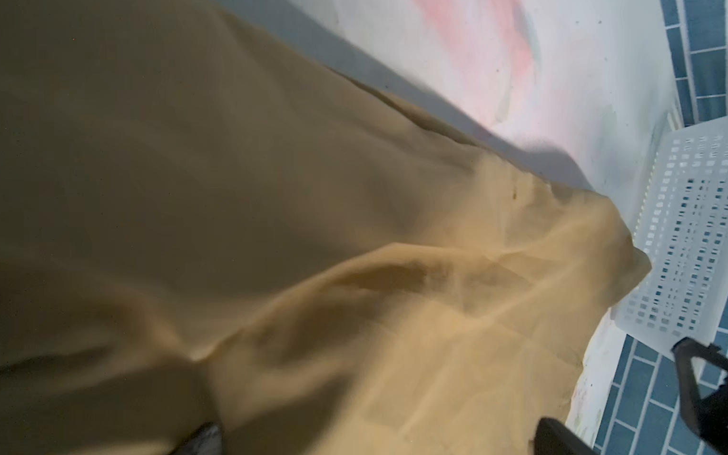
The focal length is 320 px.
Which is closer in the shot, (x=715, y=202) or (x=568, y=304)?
(x=568, y=304)

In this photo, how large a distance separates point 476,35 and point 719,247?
0.44 meters

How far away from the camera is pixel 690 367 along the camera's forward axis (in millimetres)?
233

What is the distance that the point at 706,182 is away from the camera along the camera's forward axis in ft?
1.29

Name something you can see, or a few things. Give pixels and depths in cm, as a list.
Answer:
- white perforated basket [703, 224]: 38.5 cm

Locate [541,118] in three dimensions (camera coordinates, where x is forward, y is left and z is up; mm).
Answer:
(237, -133, 75)

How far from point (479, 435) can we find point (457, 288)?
5.03 inches

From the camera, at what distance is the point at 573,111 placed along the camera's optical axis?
0.875ft

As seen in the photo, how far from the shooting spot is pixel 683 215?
1.326 feet

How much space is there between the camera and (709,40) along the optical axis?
1.314 feet

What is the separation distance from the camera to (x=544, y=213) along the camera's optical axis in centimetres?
21.3

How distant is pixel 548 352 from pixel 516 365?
6.7 centimetres

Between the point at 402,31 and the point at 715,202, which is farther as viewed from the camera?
the point at 715,202

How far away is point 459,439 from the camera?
0.662 feet

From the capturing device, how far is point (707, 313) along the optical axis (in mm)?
367

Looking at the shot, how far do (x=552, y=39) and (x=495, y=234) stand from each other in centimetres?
14.8

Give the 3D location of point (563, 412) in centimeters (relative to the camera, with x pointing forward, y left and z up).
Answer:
(34.2, -22.7, -19.7)

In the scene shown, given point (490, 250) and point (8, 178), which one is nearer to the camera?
point (8, 178)
